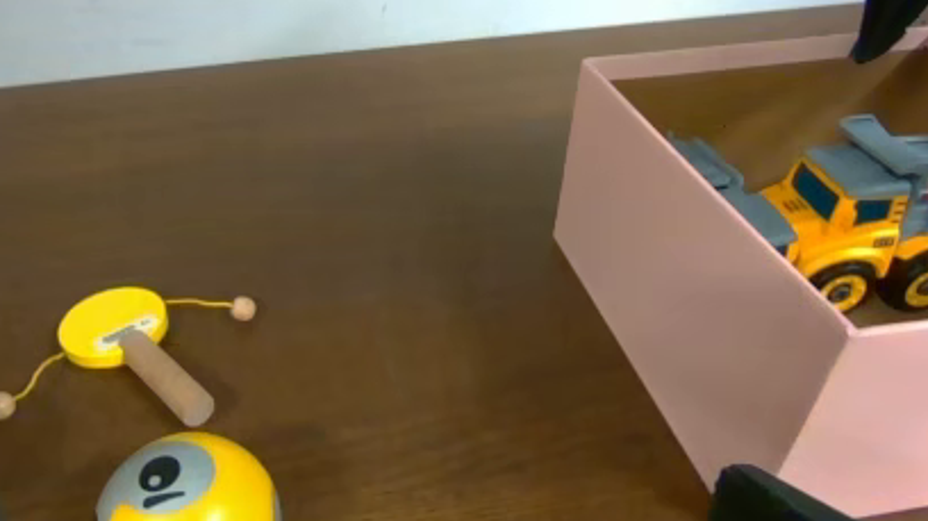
Prompt: If a wipe transition reveals the image starting from the left edge, is the gripper revealed before or after the toy vehicle?
Response: before

Prompt: If a tool sits on the left side of the toy vehicle in the camera's view and pushes it sideways, will the toy vehicle move away from the gripper?
Response: yes

